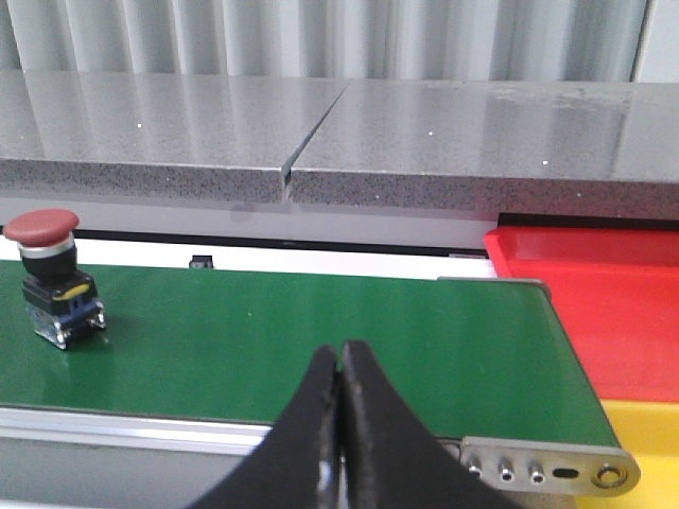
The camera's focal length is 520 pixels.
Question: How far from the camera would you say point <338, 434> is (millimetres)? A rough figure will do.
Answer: 92 mm

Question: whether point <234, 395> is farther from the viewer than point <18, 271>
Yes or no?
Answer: No

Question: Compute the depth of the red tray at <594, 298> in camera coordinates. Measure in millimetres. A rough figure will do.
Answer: 487 mm

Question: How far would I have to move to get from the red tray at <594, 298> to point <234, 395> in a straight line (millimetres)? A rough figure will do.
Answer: 362 mm

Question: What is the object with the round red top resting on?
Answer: The green surface

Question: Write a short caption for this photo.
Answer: Gripper over a green work surface

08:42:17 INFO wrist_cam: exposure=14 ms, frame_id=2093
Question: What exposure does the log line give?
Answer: 14 ms

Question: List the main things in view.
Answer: Dark gripper, red-topped object, green surface, red and yellow areas, grey speckled slabs

